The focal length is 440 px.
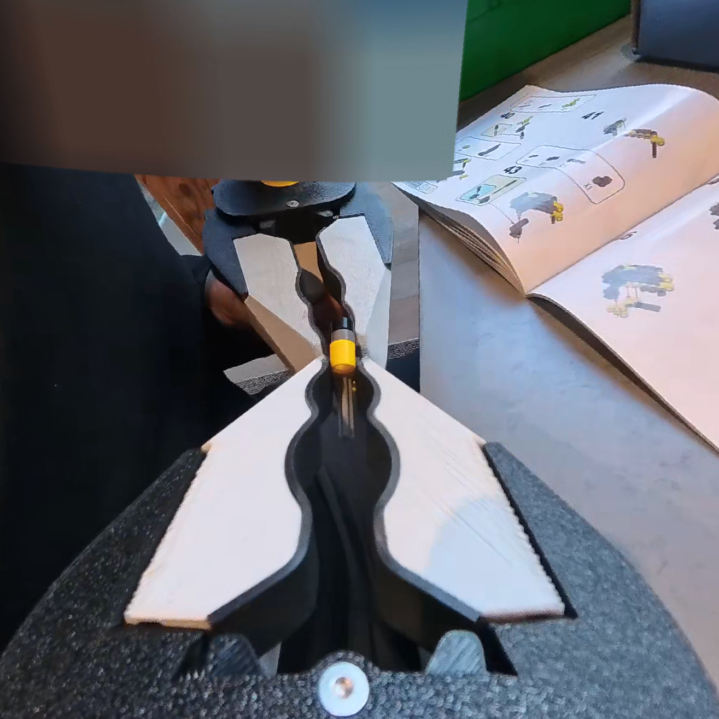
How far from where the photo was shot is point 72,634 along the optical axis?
2.19 inches

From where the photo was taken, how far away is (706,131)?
0.24m

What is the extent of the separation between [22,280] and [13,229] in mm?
20

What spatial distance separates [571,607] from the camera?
62 millimetres

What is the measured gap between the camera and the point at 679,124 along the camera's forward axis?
0.24m

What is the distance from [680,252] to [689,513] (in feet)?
0.38

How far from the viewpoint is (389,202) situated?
45.3 cm

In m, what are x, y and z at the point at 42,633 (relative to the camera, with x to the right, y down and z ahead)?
(-0.044, 0.038, 0.056)

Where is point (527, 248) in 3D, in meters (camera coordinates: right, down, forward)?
(0.086, -0.055, 0.237)

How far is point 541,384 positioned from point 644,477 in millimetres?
58

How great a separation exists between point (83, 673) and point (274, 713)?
0.087 ft

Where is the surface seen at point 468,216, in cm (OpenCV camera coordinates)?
(6.1, -7.7, 25.7)

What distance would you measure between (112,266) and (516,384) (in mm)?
210

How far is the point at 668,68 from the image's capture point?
0.31 m

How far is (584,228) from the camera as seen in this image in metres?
0.24

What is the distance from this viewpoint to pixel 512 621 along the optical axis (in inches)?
2.36

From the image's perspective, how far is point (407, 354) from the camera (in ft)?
0.93
